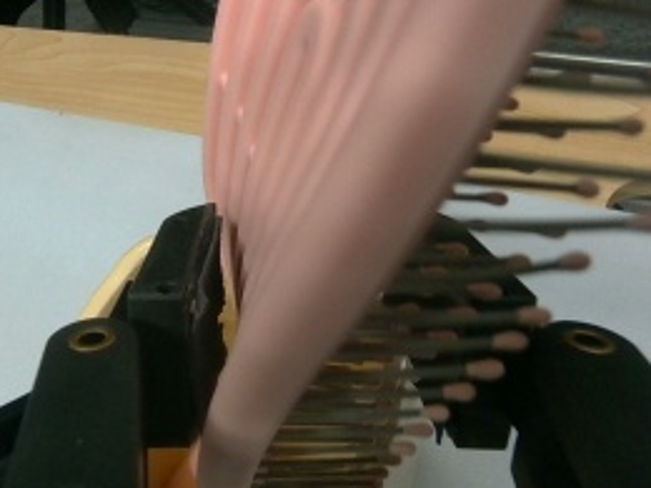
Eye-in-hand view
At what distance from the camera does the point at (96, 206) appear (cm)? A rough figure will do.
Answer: Approximately 30 cm.
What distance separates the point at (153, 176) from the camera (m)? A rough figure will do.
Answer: Somewhere near 0.30 m.
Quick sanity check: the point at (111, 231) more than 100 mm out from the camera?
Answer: Yes
